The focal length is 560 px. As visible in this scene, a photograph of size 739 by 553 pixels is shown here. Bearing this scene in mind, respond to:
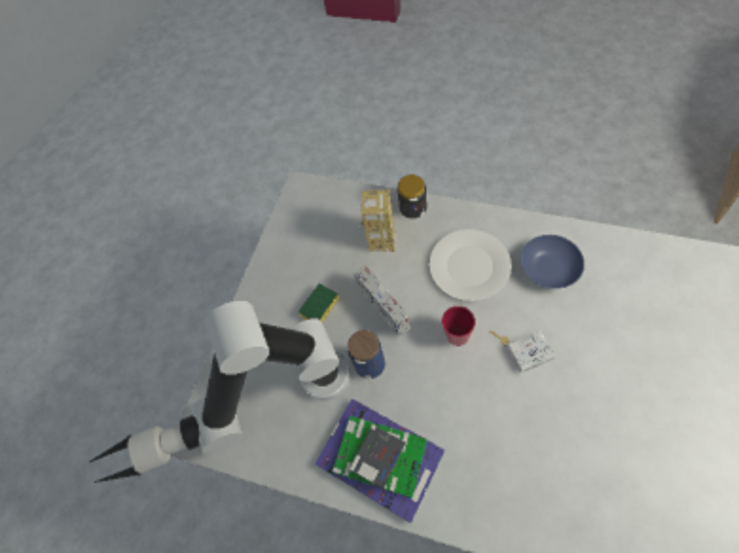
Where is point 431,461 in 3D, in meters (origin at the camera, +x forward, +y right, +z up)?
(1.277, 0.134, -0.401)

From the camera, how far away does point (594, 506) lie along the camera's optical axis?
122.1 cm

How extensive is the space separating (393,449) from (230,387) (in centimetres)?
38.5

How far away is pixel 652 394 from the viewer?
1.304m

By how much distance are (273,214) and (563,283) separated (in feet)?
2.714

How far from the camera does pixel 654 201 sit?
2355 millimetres

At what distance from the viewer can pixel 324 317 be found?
1471 mm

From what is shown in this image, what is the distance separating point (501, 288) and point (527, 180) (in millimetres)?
1185

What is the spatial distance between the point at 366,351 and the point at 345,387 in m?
0.151

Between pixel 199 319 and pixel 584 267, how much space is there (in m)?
1.567

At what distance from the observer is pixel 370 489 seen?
49.84 inches

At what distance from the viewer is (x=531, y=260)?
1.477 metres

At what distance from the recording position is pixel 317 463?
1303mm

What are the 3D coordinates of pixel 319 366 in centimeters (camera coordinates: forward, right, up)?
(120.4, -10.6, -18.6)

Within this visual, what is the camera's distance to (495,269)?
1.480 metres

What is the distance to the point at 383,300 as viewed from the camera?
1.386 meters

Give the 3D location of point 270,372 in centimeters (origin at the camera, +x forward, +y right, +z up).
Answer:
(143.3, -24.9, -23.6)

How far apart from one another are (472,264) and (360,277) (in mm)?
307
